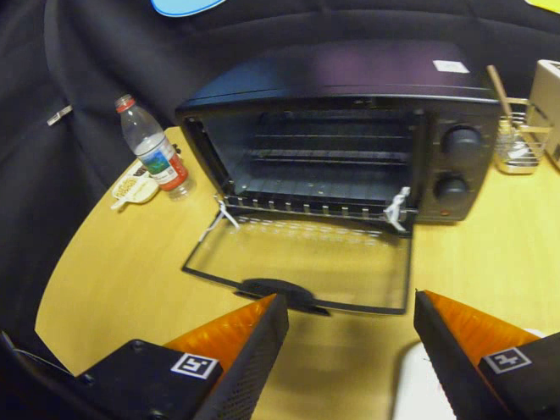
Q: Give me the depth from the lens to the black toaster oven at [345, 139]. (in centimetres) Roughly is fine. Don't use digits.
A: Thirty-eight centimetres
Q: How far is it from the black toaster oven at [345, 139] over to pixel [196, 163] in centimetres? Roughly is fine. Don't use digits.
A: Thirty-one centimetres
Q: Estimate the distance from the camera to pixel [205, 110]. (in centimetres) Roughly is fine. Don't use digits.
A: Twenty-seven centimetres
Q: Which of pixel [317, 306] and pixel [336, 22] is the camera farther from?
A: Pixel [336, 22]
